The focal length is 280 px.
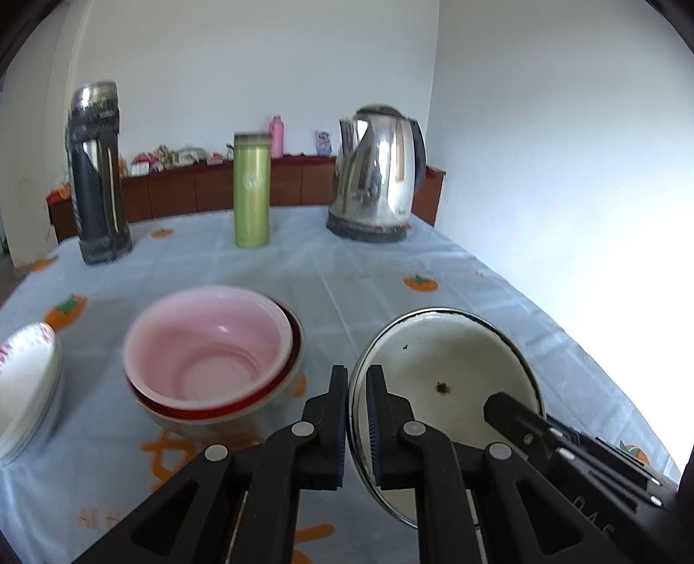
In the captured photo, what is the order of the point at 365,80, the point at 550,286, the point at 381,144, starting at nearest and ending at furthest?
the point at 381,144 → the point at 550,286 → the point at 365,80

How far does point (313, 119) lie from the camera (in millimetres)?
2123

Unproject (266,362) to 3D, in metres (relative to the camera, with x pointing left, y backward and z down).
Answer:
(0.058, -0.189, 0.057)

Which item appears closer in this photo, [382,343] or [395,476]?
[395,476]

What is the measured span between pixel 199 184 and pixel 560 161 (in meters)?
2.406

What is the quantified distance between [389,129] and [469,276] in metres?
0.279

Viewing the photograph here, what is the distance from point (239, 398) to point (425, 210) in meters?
2.484

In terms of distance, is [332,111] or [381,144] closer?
[381,144]

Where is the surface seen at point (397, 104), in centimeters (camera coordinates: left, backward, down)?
(-45.5, -220.7, -165.7)

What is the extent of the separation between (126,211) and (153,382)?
7.710ft

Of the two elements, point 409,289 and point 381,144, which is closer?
point 409,289

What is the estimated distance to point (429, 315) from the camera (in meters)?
0.144

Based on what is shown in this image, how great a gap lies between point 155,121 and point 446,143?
255.6cm

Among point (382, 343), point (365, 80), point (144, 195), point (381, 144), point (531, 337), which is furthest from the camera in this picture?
point (365, 80)

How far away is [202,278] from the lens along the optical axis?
0.344m

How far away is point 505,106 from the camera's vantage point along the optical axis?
143.1 centimetres

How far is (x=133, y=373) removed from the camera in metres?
0.122

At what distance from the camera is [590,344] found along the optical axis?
1.059m

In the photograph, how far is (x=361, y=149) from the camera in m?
0.440

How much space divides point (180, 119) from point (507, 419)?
2.696 metres

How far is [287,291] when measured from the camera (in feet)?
1.080

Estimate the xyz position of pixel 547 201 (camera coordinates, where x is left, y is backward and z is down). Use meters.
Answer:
(-1.165, -1.288, -0.495)

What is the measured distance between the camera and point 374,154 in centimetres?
44.3
